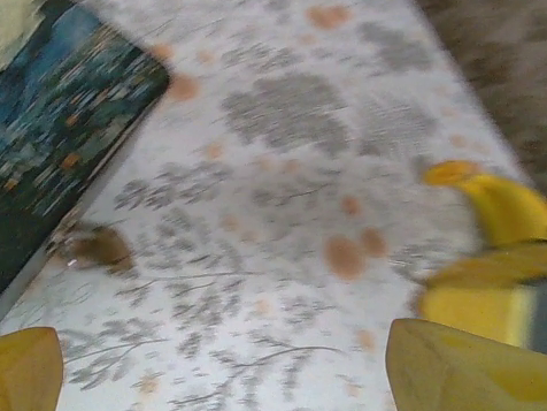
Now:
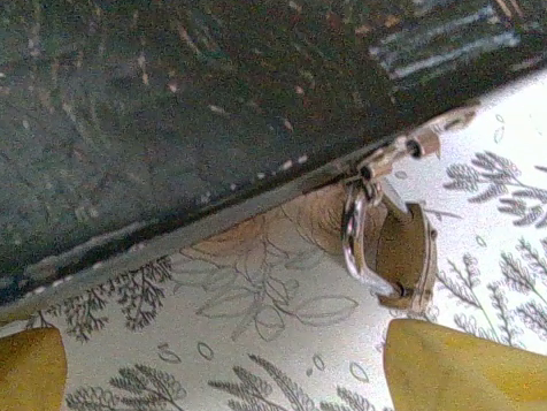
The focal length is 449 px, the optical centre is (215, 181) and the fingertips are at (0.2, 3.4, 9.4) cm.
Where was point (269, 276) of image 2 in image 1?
[49, 292]
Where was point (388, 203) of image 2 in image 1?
[80, 239]
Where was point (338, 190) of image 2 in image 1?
[56, 248]
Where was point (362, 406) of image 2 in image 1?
[119, 324]
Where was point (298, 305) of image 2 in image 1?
[70, 297]
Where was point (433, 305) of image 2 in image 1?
[133, 263]
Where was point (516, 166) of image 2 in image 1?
[146, 182]
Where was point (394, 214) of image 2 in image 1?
[88, 239]
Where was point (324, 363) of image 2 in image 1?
[94, 315]
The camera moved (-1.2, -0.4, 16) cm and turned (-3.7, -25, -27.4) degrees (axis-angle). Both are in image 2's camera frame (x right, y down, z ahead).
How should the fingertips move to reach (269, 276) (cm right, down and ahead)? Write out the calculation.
Same point in image 1: (49, 292)
Lens distortion: small
Without the rotation = (49, 292) rotated by (3.7, 25, 27.4) degrees = (223, 218)
Shift in y = 218 - 276 = -58 px
Pixels from centre = 218 - 181 = 37 px
Depth = (focal length * move down - pixels from centre * move ahead) / shift = (449 * (-0.4) - 37 * 16) / (-58) = (-179.6 - 592) / (-58) = -771.6 / (-58) = 13.3 cm
Right of the camera = (x - centre x) * depth / focal length = (269 - 215) * 13.3 / 449 = 1.6 cm
Down from the camera = (y - centre y) * depth / focal length = (276 - 181) * 13.3 / 449 = 2.8 cm
From the fingertips = (right, down, depth) - fingertips = (1.6, 2.8, 13.3) - (0.2, 3.4, 9.4) = (1.4, -0.6, 3.9) cm
Between the fingers? no
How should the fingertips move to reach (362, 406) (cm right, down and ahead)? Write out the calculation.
Same point in image 1: (119, 324)
Lens distortion: small
Without the rotation = (119, 324) rotated by (3.7, 25, 27.4) degrees = (264, 278)
Shift in y = 278 - 406 = -128 px
Pixels from centre = 278 - 181 = 97 px
Depth = (focal length * move down - pixels from centre * move ahead) / shift = (449 * (-0.4) - 97 * 16) / (-128) = (-179.6 - 1552) / (-128) = -1731.6 / (-128) = 13.5 cm
Right of the camera = (x - centre x) * depth / focal length = (362 - 215) * 13.5 / 449 = 4.4 cm
Down from the camera = (y - centre y) * depth / focal length = (406 - 181) * 13.5 / 449 = 6.8 cm
From the fingertips = (right, down, depth) - fingertips = (4.4, 6.8, 13.5) - (0.2, 3.4, 9.4) = (4.2, 3.4, 4.1) cm
Between the fingers? no
